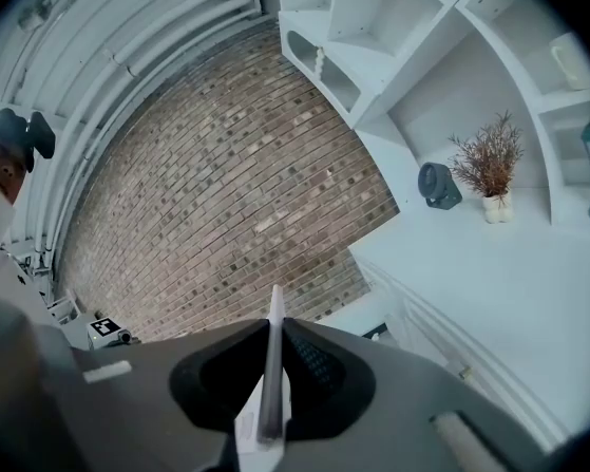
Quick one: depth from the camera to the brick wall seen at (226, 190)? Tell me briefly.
I'd say 88.4cm.
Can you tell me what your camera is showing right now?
My wrist camera shows a room with a brick wall, white pipes, and white shelving holding a dried reddish plant in a white vase and a small dark round device, with part of my gripper in the foreground.
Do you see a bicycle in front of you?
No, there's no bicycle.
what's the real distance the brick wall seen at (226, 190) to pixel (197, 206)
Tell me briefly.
Around 21.6cm, point to point.
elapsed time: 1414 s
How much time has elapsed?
1414 seconds
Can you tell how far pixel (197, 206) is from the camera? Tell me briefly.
I'd estimate 88.9cm.
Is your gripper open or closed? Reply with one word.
Closed
